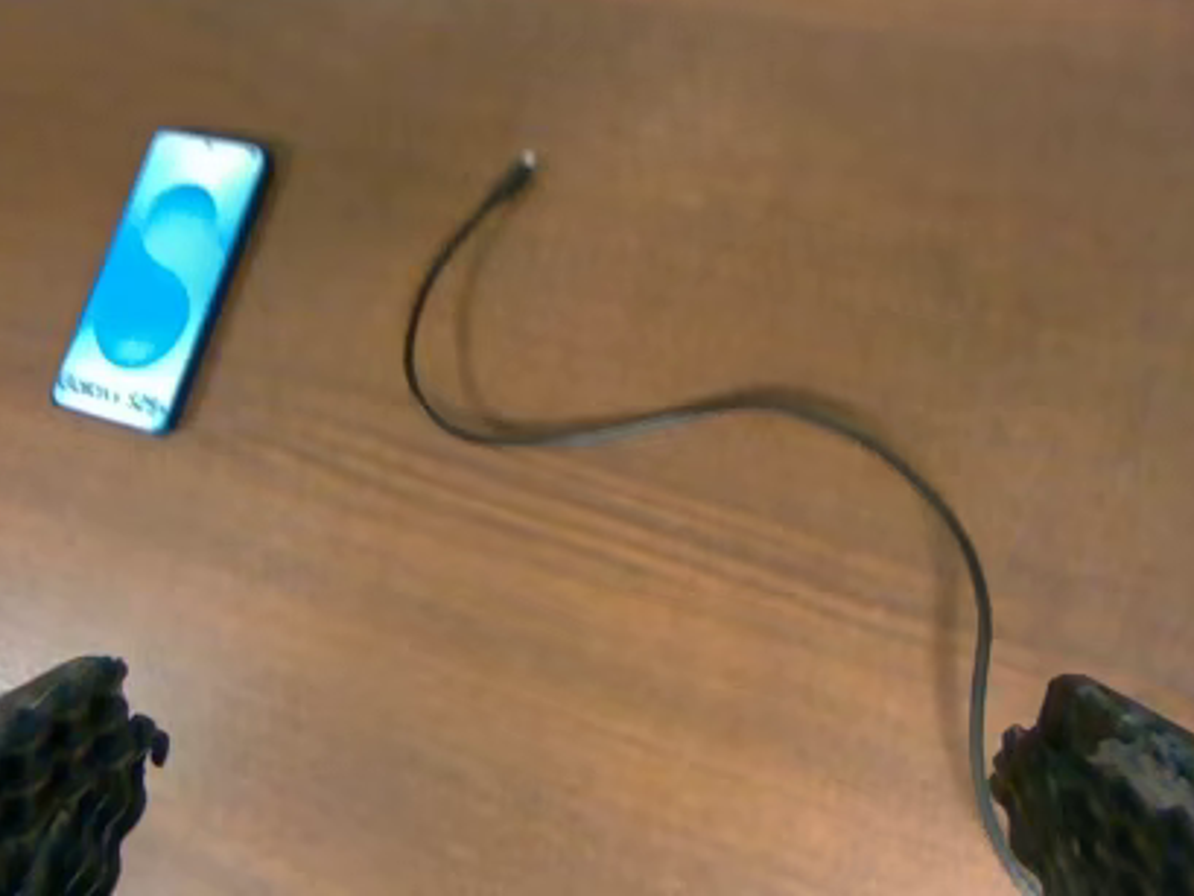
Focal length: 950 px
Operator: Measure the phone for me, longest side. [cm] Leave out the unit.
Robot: 15.9
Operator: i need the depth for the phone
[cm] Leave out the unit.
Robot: 48.7
